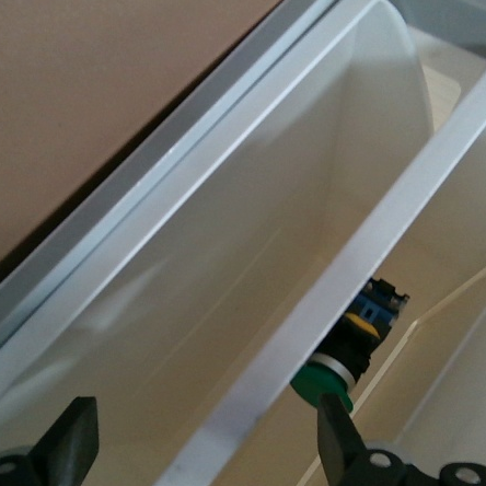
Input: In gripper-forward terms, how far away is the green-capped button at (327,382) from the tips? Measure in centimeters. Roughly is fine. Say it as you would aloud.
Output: five centimetres
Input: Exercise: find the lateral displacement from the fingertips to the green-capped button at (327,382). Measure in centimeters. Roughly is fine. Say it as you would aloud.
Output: right by six centimetres
